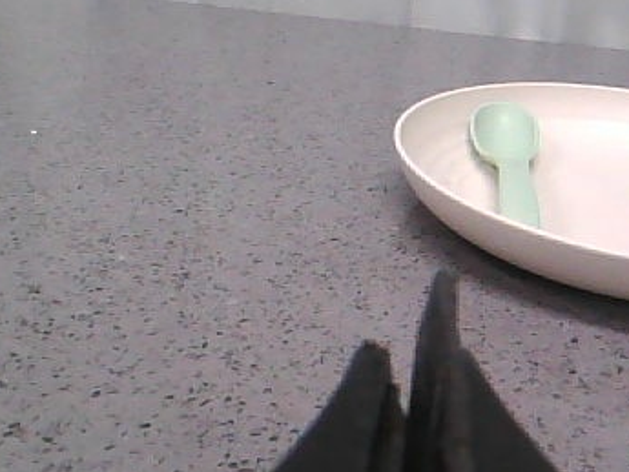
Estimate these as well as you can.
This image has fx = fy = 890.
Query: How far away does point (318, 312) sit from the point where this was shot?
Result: 31.2cm
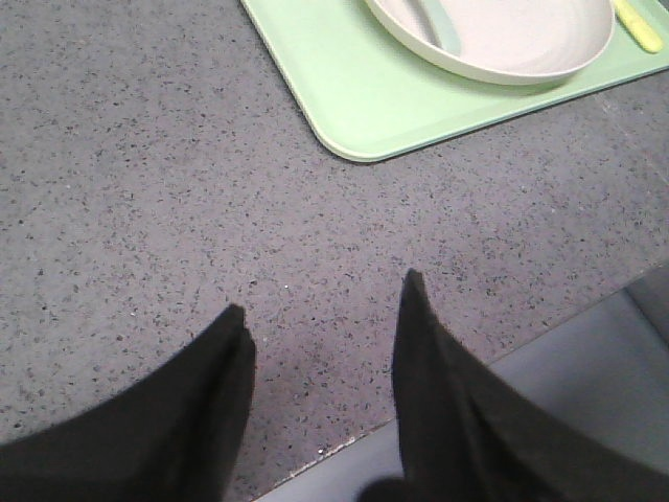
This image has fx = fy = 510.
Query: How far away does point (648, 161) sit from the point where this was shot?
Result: 39.5cm
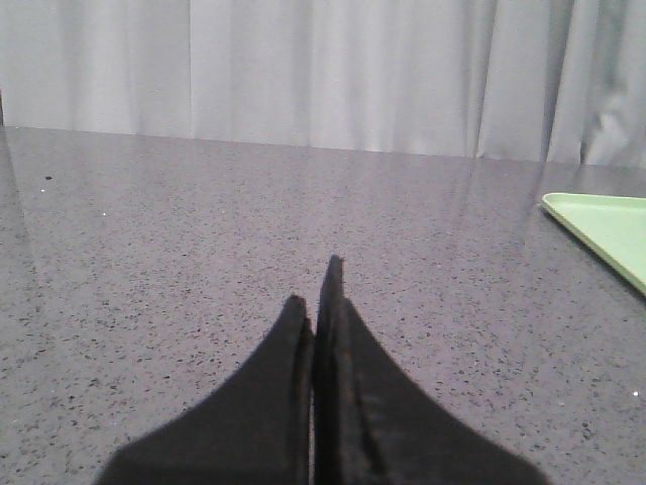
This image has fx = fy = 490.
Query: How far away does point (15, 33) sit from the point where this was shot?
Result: 71.1cm
